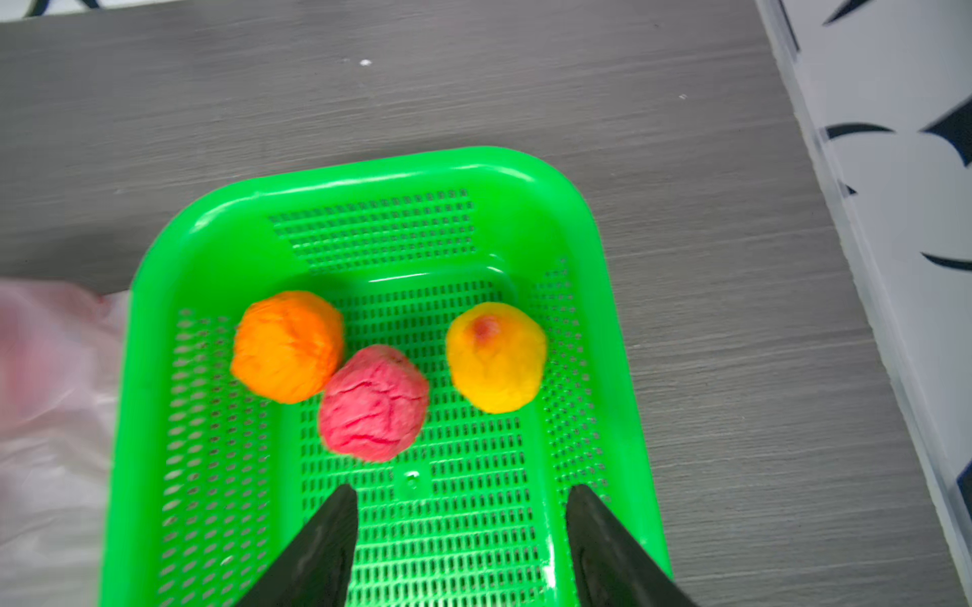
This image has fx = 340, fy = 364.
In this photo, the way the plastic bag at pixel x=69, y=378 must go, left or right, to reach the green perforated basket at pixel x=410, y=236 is right.
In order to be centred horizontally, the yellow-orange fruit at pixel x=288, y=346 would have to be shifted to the right.
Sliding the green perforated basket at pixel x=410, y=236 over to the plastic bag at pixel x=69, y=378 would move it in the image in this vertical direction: down.
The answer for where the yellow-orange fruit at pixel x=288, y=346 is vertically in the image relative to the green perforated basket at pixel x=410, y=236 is down.
